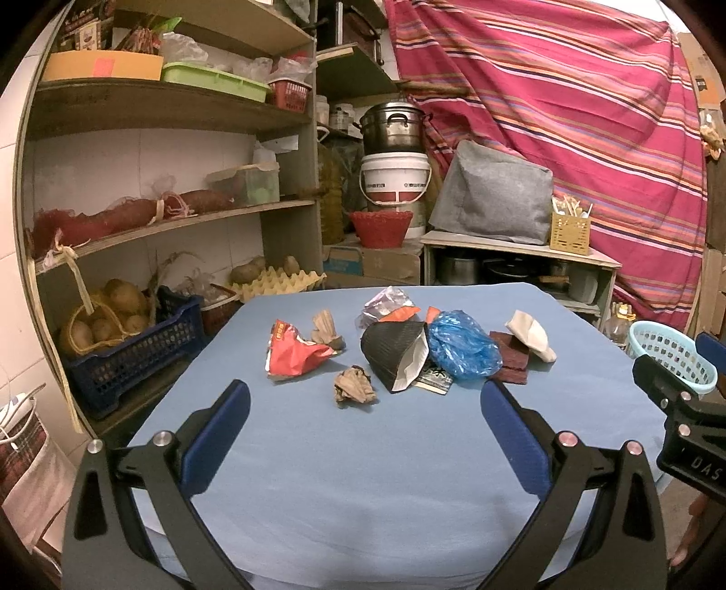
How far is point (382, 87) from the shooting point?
1072 mm

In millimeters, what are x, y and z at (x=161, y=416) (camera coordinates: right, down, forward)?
(-258, 152, 265)

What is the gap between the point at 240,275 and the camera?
86.7 cm

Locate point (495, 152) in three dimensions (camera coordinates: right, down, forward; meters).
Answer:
(0.498, -0.550, 0.865)

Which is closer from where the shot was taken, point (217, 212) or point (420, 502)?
point (420, 502)

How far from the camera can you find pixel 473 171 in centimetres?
89.8

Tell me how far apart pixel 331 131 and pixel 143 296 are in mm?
972

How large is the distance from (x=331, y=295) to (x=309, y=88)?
0.699m

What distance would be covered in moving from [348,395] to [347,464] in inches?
3.21

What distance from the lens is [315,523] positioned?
0.167 meters

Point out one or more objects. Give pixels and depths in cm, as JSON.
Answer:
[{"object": "beige folded paper", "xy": [531, 334], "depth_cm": 32.8}, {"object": "red snack wrapper", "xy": [293, 352], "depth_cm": 35.1}, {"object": "blue plastic bag", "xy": [463, 345], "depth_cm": 32.6}, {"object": "blue table", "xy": [363, 477], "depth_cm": 21.3}, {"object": "black pouch", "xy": [397, 354], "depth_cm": 31.5}, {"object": "crumpled brown paper ball", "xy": [355, 386], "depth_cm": 29.4}]

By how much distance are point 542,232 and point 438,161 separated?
627mm

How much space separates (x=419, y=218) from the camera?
1153 millimetres

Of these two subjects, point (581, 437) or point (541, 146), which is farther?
point (541, 146)

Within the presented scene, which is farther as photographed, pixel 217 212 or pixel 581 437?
pixel 217 212

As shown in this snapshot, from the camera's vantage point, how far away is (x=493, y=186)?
0.873m

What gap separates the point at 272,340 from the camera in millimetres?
347

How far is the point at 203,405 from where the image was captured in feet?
0.968
